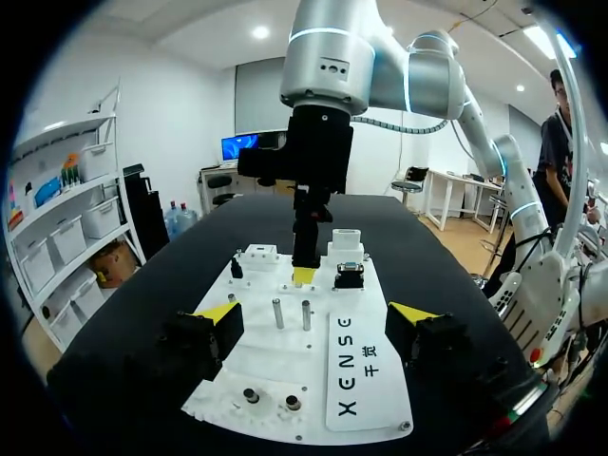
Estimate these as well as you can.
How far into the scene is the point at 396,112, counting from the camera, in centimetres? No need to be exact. 256 cm
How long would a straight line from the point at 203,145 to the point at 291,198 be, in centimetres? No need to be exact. 246 cm
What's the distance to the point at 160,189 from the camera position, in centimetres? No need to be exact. 174 cm
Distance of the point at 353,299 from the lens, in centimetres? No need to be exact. 25 cm
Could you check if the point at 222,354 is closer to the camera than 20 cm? Yes
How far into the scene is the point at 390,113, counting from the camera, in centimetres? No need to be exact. 258 cm
